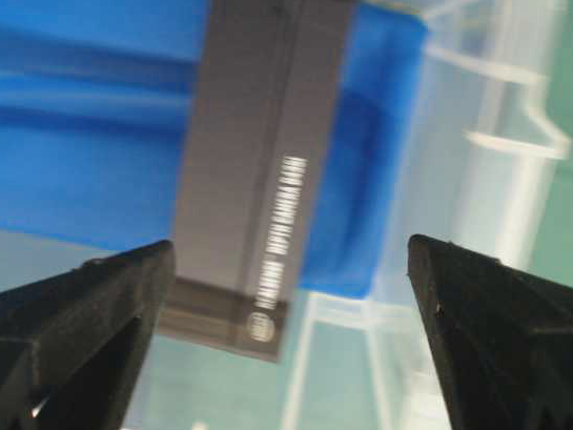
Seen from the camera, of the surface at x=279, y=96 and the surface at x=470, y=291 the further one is the surface at x=279, y=96.
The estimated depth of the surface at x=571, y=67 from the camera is 350 mm.
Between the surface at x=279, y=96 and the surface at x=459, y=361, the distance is 139 mm.
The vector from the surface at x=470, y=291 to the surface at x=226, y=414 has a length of 323 mm.
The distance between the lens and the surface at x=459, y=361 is 129 mm.
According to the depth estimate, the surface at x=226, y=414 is 415 mm from the camera.
